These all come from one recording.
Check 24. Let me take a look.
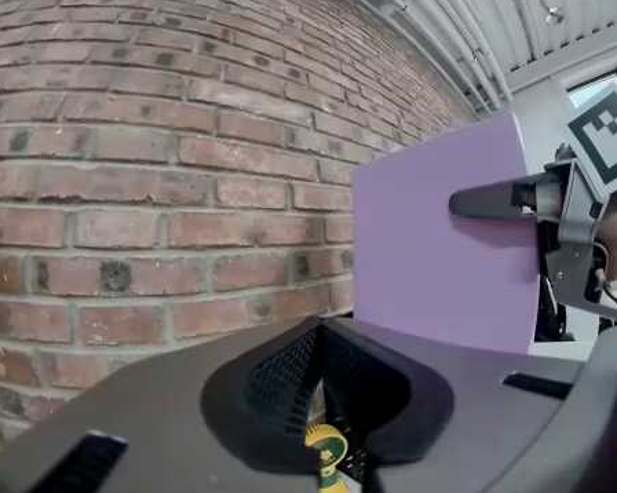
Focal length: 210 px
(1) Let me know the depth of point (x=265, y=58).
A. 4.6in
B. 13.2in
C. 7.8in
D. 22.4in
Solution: B. 13.2in
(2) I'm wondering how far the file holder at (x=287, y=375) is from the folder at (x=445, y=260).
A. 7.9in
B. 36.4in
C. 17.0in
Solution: A. 7.9in
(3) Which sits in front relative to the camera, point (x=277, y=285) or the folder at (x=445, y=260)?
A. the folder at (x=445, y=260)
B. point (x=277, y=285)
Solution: A. the folder at (x=445, y=260)
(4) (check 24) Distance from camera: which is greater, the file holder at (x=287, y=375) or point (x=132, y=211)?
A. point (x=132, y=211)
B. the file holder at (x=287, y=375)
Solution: A. point (x=132, y=211)
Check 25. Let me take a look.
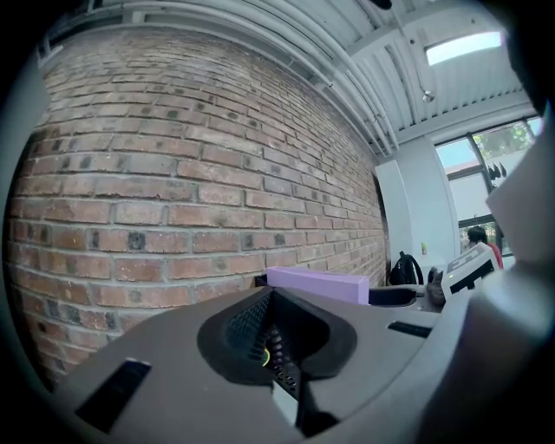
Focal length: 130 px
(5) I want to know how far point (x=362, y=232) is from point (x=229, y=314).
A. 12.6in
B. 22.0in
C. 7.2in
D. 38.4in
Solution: D. 38.4in
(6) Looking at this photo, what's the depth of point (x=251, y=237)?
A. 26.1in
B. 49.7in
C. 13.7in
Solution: C. 13.7in
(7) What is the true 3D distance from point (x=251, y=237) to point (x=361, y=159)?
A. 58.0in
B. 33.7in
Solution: A. 58.0in
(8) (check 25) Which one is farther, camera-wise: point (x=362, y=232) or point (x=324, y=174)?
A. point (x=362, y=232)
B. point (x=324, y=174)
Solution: A. point (x=362, y=232)
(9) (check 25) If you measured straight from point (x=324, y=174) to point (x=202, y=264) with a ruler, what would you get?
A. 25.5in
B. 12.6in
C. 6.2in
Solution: A. 25.5in
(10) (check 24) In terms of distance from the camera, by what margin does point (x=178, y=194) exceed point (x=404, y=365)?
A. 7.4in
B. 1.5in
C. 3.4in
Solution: A. 7.4in
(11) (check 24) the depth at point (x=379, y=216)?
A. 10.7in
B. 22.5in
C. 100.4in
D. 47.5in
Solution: A. 10.7in
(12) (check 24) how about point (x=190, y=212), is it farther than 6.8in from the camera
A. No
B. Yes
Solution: B. Yes
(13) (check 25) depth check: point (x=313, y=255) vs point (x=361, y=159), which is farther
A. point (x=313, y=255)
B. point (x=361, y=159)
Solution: B. point (x=361, y=159)
